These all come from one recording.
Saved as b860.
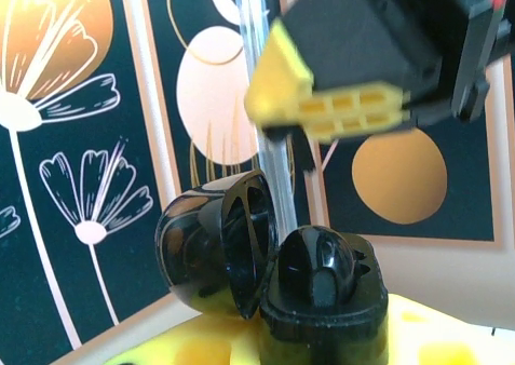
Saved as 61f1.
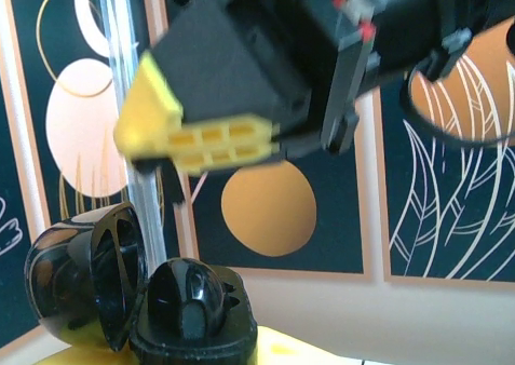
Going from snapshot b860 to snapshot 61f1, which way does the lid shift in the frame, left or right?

left

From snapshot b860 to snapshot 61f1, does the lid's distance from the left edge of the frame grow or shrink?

shrink

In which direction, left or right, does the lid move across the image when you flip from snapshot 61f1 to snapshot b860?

right

